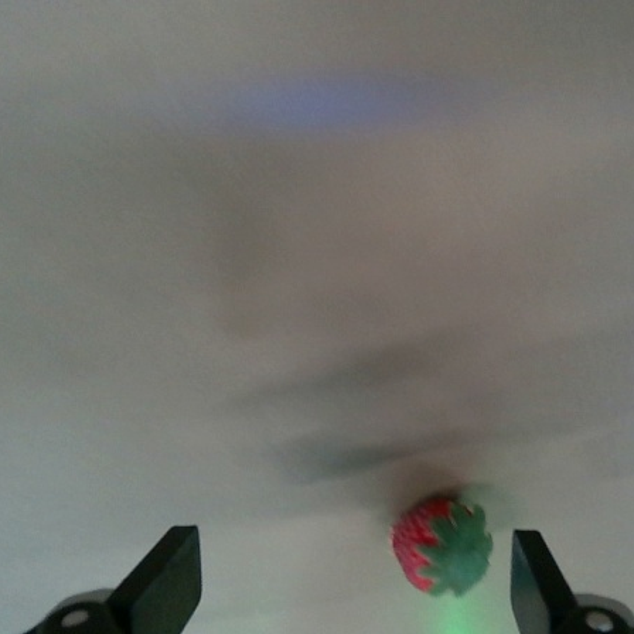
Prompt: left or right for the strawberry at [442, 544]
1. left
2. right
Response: 2. right

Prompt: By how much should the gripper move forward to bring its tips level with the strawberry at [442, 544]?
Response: 8 millimeters.

